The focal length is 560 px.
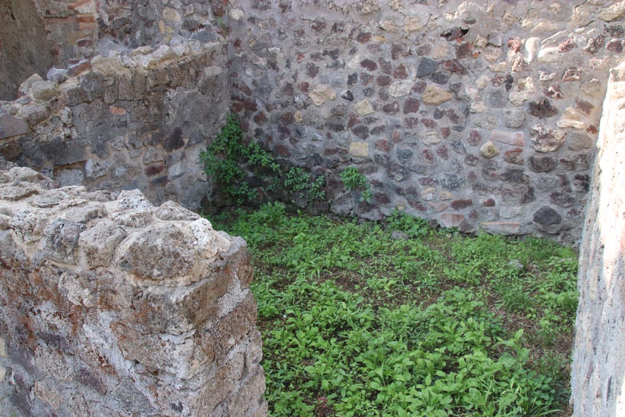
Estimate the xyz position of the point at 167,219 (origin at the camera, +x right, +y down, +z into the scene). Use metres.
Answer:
(-0.52, 0.04, 1.98)

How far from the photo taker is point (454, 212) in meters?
4.52

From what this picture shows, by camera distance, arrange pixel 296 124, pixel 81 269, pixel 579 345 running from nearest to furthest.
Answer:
pixel 81 269 < pixel 579 345 < pixel 296 124

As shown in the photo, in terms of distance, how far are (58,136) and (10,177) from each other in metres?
1.06

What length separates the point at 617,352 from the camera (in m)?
1.74

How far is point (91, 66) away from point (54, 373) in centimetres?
240

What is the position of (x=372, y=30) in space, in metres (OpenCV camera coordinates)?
(0.47, -1.38, 4.32)

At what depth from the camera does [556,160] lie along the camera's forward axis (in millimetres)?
4105

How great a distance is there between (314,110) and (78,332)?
3.14 m

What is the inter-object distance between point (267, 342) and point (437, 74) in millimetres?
2405

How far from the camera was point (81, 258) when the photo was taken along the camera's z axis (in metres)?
1.87

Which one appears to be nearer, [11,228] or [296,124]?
[11,228]

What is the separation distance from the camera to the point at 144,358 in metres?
1.82

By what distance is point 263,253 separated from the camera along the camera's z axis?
4230 mm

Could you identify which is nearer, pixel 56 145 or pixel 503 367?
pixel 503 367

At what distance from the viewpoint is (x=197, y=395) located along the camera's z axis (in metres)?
1.81

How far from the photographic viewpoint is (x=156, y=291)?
5.71 feet

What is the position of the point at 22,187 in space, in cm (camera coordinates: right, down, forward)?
(-126, -9, 241)

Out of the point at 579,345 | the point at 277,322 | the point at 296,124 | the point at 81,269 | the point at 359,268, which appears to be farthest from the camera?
the point at 296,124

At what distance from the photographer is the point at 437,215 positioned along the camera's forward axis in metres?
4.57

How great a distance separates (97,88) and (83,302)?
7.79 feet

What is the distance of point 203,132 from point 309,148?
3.00ft

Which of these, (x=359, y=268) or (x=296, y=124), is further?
(x=296, y=124)
